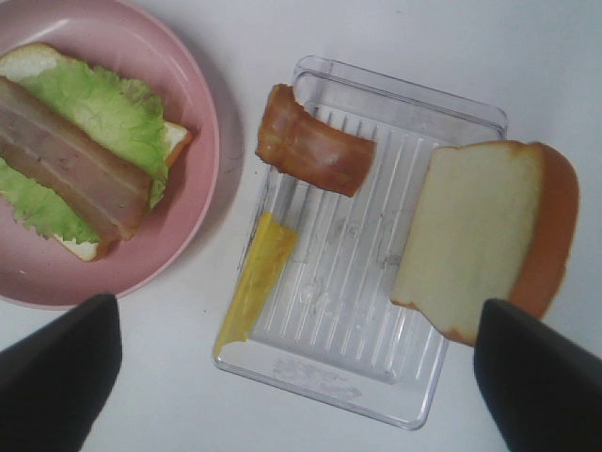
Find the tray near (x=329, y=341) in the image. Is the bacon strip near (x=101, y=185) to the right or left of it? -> Left.
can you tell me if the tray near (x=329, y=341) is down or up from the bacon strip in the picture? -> Down.
